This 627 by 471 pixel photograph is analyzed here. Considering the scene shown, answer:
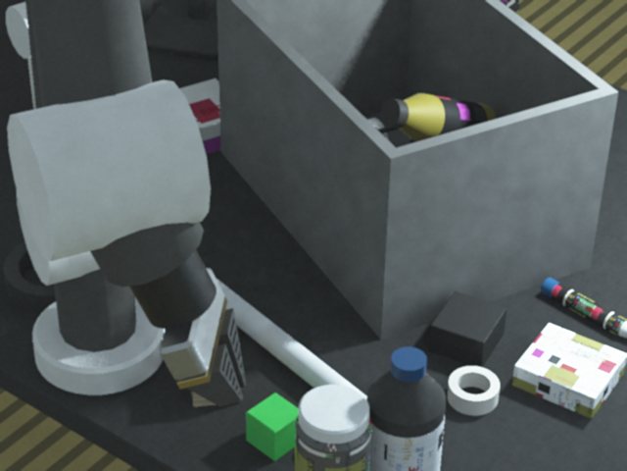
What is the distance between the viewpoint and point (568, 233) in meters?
1.547

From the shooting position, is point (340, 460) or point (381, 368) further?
point (381, 368)

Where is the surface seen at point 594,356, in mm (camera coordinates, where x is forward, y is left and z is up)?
(1441, -273, -117)

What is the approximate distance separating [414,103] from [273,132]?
0.511ft

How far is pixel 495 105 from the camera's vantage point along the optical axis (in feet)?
5.430

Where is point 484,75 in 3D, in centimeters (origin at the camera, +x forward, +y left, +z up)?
(165.8, -19.1, 17.9)

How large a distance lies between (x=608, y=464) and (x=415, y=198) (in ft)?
0.998

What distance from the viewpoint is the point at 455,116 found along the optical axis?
1.594 metres

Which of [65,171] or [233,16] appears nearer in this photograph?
[65,171]

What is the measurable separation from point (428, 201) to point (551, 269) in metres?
0.214

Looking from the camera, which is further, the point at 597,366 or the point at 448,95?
the point at 448,95

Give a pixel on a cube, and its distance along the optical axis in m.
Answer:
[272,426], 1.343 m

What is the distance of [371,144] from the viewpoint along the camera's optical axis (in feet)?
4.571

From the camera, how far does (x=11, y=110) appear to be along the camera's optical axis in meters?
1.832

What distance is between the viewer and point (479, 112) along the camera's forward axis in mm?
1622

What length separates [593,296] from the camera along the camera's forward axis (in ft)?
5.109

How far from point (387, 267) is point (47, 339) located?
13.27 inches

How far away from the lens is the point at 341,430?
4.040 ft
